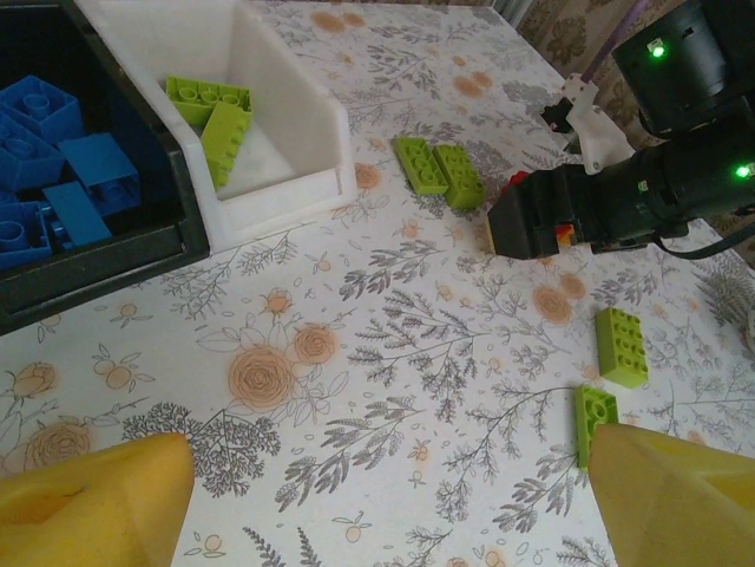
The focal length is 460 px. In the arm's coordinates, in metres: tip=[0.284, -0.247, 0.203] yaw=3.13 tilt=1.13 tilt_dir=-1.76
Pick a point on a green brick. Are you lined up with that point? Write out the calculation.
Green brick: pixel (622, 363)
Spot straight below the gripper: (263, 558)
Offset right in the image ≈ 0.260 m
Offset up in the image ≈ 0.141 m
Image right, in the arm's axes = (cos(yaw), sin(yaw)) = (cos(3.13), sin(3.13)) = (-1.000, 0.012)
Image up, in the arm's axes = (-sin(yaw), cos(yaw)) = (-0.012, -1.000)
Move = offset right · image right + offset up · image up = 0.260 · (-1.000, 0.012) + 0.141 · (-0.012, -1.000) = (-0.262, -0.138) m
Goal = tip + move = (0.284, -0.247) + (-0.262, -0.138) = (0.022, -0.385) m
Distance to move = √((-0.262)² + (-0.138)²) = 0.296 m
Lined up (within 0.02 m)? 0.296 ≥ 0.02, so no
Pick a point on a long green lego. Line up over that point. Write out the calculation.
Long green lego: pixel (596, 406)
Spot straight below the gripper: (263, 558)
Offset right in the image ≈ 0.234 m
Offset up in the image ≈ 0.106 m
Image right, in the arm's axes = (cos(yaw), sin(yaw)) = (cos(3.13), sin(3.13)) = (-1.000, 0.012)
Image up, in the arm's axes = (-sin(yaw), cos(yaw)) = (-0.012, -1.000)
Move = offset right · image right + offset up · image up = 0.234 · (-1.000, 0.012) + 0.106 · (-0.012, -1.000) = (-0.235, -0.103) m
Goal = tip + move = (0.284, -0.247) + (-0.235, -0.103) = (0.049, -0.350) m
Distance to move = √((-0.235)² + (-0.103)²) = 0.257 m
Lined up to begin with (within 0.02 m)? 0.257 ≥ 0.02, so no
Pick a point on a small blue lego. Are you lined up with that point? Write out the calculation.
Small blue lego: pixel (38, 105)
Spot straight below the gripper: (263, 558)
Offset right in the image ≈ -0.181 m
Offset up in the image ≈ 0.233 m
Image right, in the arm's axes = (cos(yaw), sin(yaw)) = (cos(3.13), sin(3.13)) = (-1.000, 0.012)
Image up, in the arm's axes = (-sin(yaw), cos(yaw)) = (-0.012, -1.000)
Move = offset right · image right + offset up · image up = -0.181 · (-1.000, 0.012) + 0.233 · (-0.012, -1.000) = (0.178, -0.235) m
Goal = tip + move = (0.284, -0.247) + (0.178, -0.235) = (0.462, -0.482) m
Distance to move = √(0.178² + (-0.235)²) = 0.295 m
Lined up (within 0.02 m)? 0.295 ≥ 0.02, so no
